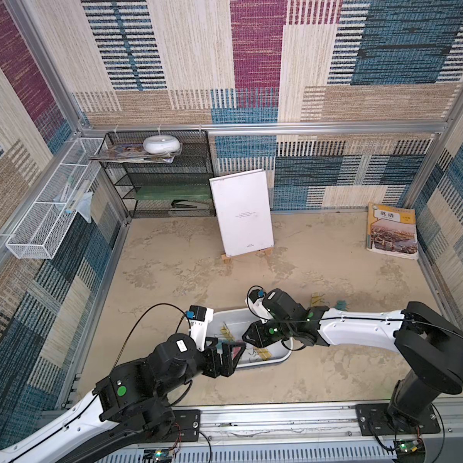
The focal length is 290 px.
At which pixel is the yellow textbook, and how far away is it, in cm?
(391, 230), 114.8 cm
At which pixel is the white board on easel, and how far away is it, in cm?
(245, 220), 95.9 cm
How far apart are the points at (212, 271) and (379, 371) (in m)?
0.609
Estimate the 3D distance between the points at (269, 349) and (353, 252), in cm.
49.0
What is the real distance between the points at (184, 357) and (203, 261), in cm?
58.5
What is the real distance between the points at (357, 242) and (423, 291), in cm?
27.6
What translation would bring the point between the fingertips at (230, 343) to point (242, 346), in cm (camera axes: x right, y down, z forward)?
3.1, -0.8, -4.4
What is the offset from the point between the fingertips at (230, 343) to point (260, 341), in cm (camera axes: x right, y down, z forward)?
7.4, 0.4, 2.7
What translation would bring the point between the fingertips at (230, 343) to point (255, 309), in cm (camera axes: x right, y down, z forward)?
6.0, -6.4, 8.3
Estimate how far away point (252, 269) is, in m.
1.053
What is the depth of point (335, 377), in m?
0.821
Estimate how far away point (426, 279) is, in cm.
104.2
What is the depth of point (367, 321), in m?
0.543
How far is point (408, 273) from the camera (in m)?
1.045
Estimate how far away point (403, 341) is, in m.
0.462
